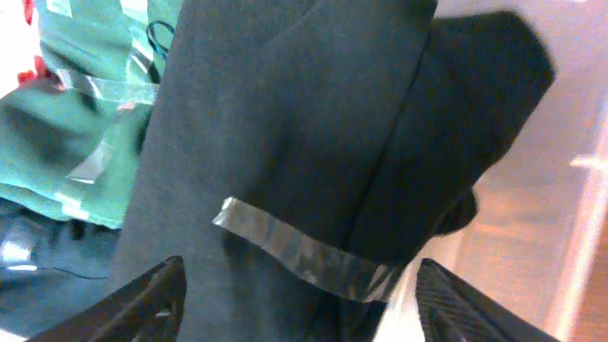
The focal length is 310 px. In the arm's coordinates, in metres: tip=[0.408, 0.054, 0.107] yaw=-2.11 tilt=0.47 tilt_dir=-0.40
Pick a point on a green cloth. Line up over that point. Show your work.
Green cloth: pixel (86, 124)
Going straight down, the gripper lands at: (313, 227)
Offset right in the image ≈ -0.123 m
Offset up in the image ≈ 0.062 m
Image right, in the arm's axes = (cos(yaw), sin(yaw)) = (cos(-2.11), sin(-2.11)) = (-0.513, -0.858)
Image up, in the arm's axes = (-sin(yaw), cos(yaw)) = (0.858, -0.513)
Move = offset right · image right + offset up · image up = -0.123 · (-0.513, -0.858) + 0.062 · (0.858, -0.513) = (0.116, 0.074) m
New position = tip + move = (0.408, 0.054) + (0.116, 0.074) = (0.524, 0.128) m
Length of the move = √(0.116² + 0.074²) = 0.138 m
Lined up before moving (within 0.02 m)? 0.138 ≥ 0.02, so no
